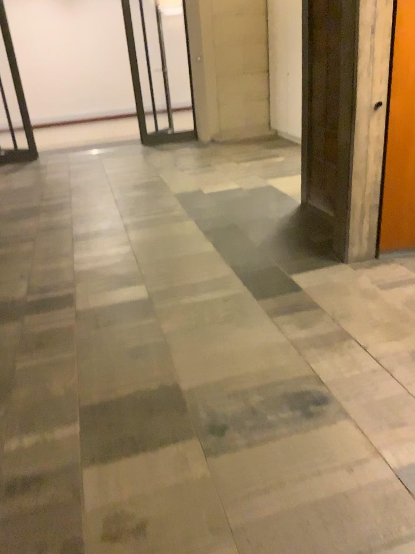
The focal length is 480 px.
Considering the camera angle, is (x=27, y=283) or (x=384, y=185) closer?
(x=384, y=185)

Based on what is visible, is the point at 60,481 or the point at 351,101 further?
the point at 351,101

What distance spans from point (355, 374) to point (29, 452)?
4.62 feet

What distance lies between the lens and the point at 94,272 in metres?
3.38

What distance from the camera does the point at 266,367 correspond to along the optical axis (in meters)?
2.24

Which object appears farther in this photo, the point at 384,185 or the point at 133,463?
the point at 384,185

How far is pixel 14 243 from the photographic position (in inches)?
158

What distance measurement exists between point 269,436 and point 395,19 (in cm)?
234

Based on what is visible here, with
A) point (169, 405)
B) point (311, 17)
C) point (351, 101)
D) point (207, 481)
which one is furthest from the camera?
point (311, 17)

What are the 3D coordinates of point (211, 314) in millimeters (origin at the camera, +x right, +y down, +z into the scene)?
(23, 212, 2692)

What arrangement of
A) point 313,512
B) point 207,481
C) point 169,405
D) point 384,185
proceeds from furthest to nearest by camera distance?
point 384,185
point 169,405
point 207,481
point 313,512

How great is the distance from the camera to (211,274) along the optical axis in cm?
316

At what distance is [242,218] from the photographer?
4.06 metres

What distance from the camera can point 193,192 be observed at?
15.8ft

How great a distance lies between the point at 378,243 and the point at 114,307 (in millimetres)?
1759

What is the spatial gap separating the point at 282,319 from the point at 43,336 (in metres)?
1.33

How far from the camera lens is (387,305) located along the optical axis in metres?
2.65

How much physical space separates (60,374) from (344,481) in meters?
1.36

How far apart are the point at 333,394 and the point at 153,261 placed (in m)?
1.78

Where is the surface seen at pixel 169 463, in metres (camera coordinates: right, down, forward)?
(-0.14, 0.69, 1.77)

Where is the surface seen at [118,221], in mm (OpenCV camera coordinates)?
(-794, -497, 4228)

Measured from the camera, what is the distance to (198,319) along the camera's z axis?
2.65 meters

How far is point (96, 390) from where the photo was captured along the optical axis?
217 cm
